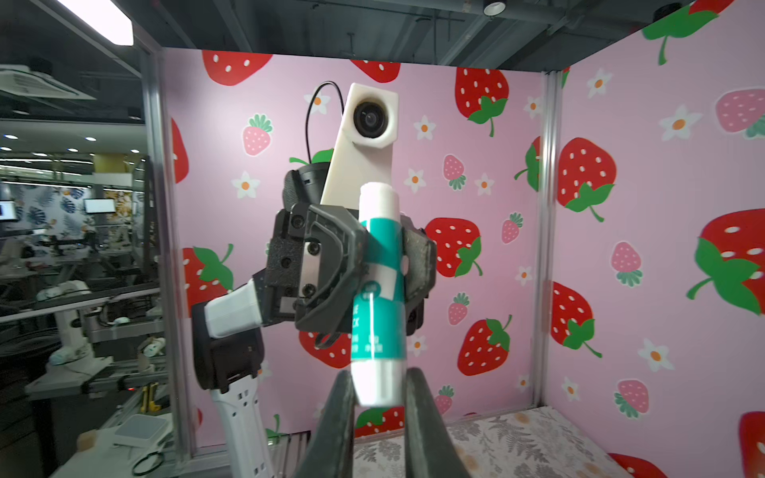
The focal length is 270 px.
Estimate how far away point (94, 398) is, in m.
0.853
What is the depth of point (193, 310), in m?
0.417
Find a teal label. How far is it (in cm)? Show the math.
Position in the image: (378, 341)
Edges: (378, 218), (378, 358)
Size in the image = 358 - 218 = 140 px
True size: about 5.3 cm
Distance = focal length * true size / size in the image = 270 * 5.3 / 140 = 10.2 cm
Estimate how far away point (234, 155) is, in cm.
62.5
